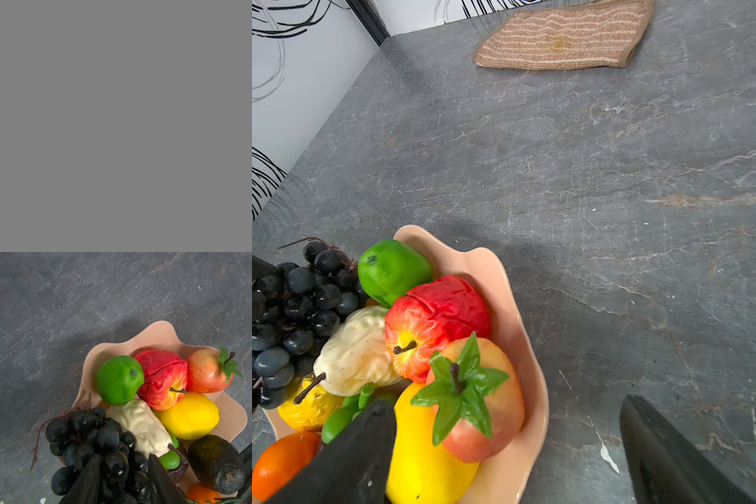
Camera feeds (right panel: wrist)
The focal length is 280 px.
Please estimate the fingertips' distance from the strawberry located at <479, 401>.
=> 5.0 cm
